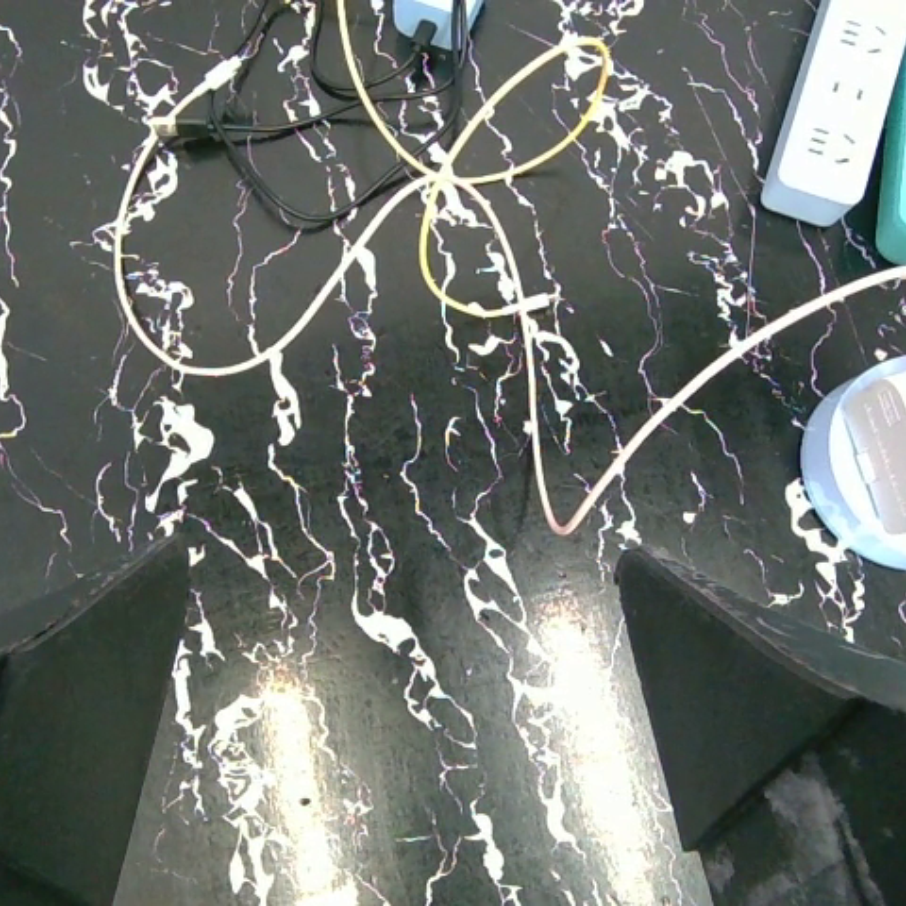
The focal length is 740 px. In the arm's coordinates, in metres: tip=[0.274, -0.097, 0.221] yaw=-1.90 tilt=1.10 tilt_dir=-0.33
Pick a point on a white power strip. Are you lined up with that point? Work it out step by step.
White power strip: at (833, 131)
Spot straight below the gripper: (414, 602)
Offset right in the picture ≈ 0.214 m
Offset up in the picture ≈ 0.239 m
Picture right, in the arm's axes = (cos(yaw), sin(yaw)) = (cos(-1.90), sin(-1.90)) = (-0.323, -0.946)
Picture up, in the arm's axes = (-sin(yaw), cos(yaw)) = (0.946, -0.323)
Move = offset right × picture right + offset up × picture up = 0.214 × (-0.323, -0.946) + 0.239 × (0.946, -0.323) = (0.157, -0.280) m
Target = tip + move = (0.274, -0.097) + (0.157, -0.280) = (0.431, -0.377) m
Distance to move = √(0.157² + (-0.280)²) = 0.321 m
Lined up (within 0.02 m)? 0.321 ≥ 0.02, so no
